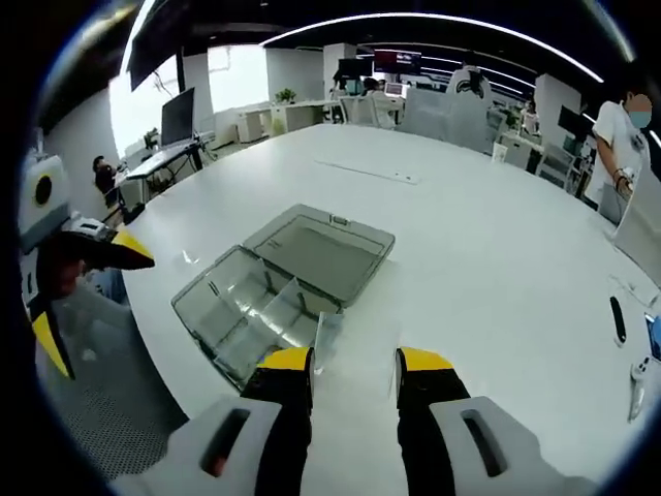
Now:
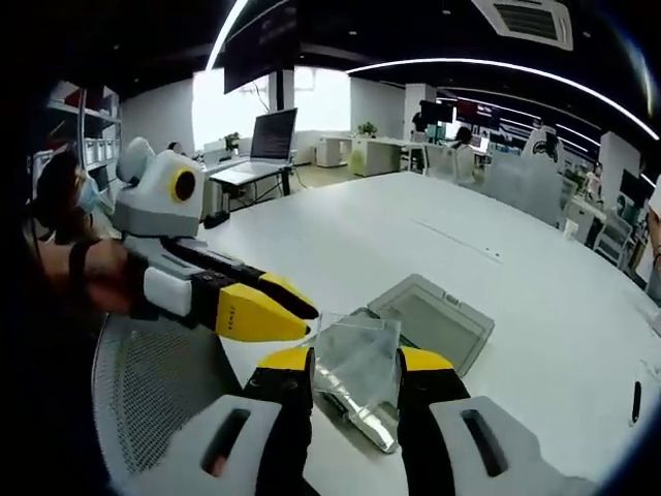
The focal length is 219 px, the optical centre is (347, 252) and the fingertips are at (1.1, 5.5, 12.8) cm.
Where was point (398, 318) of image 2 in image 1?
[279, 252]
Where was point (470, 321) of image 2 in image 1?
[365, 241]
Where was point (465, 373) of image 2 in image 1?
[357, 296]
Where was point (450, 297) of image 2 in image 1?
[338, 218]
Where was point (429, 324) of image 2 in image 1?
[317, 253]
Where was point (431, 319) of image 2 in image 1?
[320, 247]
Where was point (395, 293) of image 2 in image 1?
[276, 227]
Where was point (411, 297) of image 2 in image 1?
[298, 229]
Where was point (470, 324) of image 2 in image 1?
[366, 244]
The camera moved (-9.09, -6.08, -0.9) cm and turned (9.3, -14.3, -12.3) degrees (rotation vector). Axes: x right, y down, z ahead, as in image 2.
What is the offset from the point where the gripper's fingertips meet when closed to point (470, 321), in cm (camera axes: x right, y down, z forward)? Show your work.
Match in image 1: (365, 241)
Lens distortion: too large to triangulate
Depth ≈ 27.8 cm
Right of the camera ≈ 18.4 cm
Down from the camera ≈ 10.4 cm
From the fingertips = (right, down, depth) - fingertips = (18.4, 10.4, 27.8) - (1.1, 5.5, 12.8) = (17.3, 4.9, 15.0) cm
If I closed now, would that point be between the fingertips? no
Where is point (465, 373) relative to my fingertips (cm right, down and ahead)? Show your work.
Match in image 1: (357, 296)
Lens distortion: too large to triangulate
Depth ≈ 19.9 cm
Right of the camera ≈ 13.7 cm
Down from the camera ≈ 14.1 cm
From the fingertips = (right, down, depth) - fingertips = (13.7, 14.1, 19.9) - (1.1, 5.5, 12.8) = (12.6, 8.6, 7.1) cm
If I closed now, would that point be between the fingertips? no
